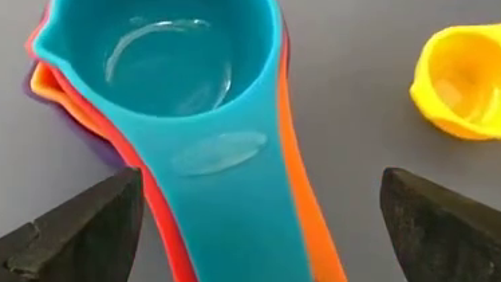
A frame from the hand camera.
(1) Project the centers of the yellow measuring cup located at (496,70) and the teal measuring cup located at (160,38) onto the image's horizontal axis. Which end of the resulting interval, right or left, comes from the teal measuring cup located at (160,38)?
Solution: left
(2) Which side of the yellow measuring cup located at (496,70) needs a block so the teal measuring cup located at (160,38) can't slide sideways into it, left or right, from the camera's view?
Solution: left
